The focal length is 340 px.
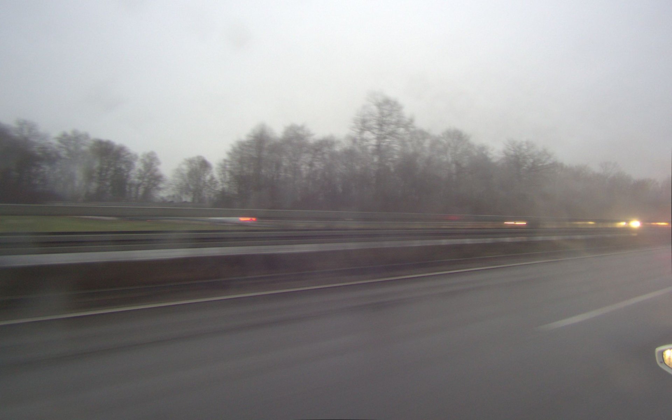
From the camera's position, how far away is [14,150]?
5.87 metres

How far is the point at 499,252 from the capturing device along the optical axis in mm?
12051

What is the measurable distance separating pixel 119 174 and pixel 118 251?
1.45 metres

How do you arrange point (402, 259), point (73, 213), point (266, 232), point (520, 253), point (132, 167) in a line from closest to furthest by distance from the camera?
point (73, 213), point (132, 167), point (266, 232), point (402, 259), point (520, 253)

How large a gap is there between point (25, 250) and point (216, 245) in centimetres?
321

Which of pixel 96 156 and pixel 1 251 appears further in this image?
pixel 96 156

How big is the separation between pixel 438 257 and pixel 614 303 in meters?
4.67

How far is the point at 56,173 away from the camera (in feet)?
20.4

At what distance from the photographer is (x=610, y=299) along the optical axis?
601cm

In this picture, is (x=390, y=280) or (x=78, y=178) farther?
(x=390, y=280)

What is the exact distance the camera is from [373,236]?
10.1 metres

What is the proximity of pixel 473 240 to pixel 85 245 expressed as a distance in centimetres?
1145

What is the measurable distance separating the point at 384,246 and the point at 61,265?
26.6 ft

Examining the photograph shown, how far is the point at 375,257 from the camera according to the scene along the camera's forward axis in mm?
9531

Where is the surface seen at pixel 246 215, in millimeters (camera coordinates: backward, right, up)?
(-8179, -2177, -58)

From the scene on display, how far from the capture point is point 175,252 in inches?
293

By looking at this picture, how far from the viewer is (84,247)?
6.29m

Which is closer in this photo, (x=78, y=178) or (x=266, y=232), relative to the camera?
(x=78, y=178)

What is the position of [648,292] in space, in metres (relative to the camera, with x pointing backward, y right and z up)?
(-6.93, 6.23, -1.53)

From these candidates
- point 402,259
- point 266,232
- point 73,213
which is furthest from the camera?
point 402,259

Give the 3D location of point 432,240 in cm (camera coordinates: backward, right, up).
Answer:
(-1192, 323, -93)

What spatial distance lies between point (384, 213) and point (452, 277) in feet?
10.3

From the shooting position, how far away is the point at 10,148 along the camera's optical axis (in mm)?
5852
